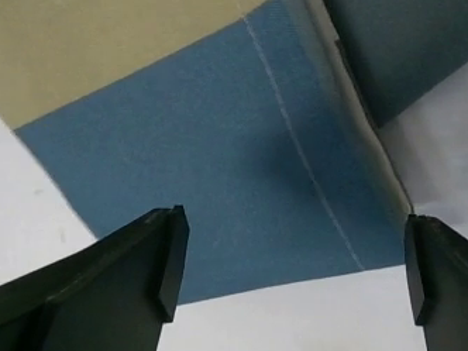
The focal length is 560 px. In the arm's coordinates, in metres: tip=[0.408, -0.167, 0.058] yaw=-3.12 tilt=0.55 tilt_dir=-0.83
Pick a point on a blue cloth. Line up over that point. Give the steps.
Blue cloth: at (244, 158)
Spot straight below the gripper: (336, 170)
Offset right in the picture ≈ -0.034 m
Offset up in the picture ≈ -0.003 m
Picture right, in the arm's axes = (cos(yaw), sin(yaw)) = (cos(-3.12), sin(-3.12)) = (-1.000, -0.022)
Picture up, in the arm's axes = (-sin(yaw), cos(yaw)) = (0.022, -1.000)
Move = offset right · picture right + offset up · picture up = -0.034 · (-1.000, -0.022) + (-0.003) · (0.022, -1.000) = (0.034, 0.004) m
Goal = tip + move = (0.408, -0.167) + (0.034, 0.004) = (0.442, -0.163) m
Length of the move = √(0.034² + 0.004²) = 0.034 m
Lined up already (within 0.02 m)? 0.034 ≥ 0.02, so no
